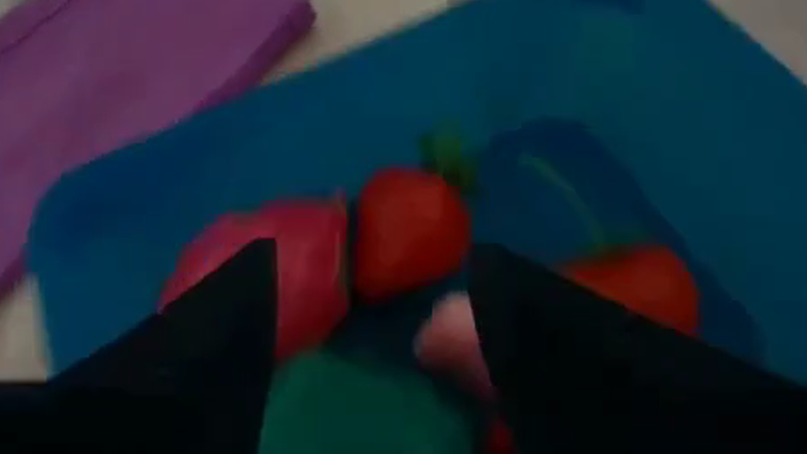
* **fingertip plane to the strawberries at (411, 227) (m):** 0.048
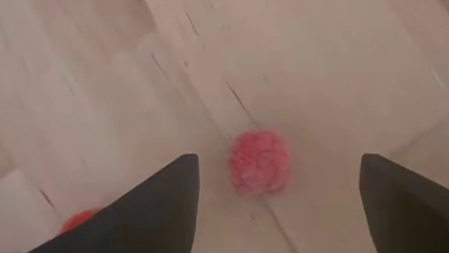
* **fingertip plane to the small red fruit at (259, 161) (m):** 0.059
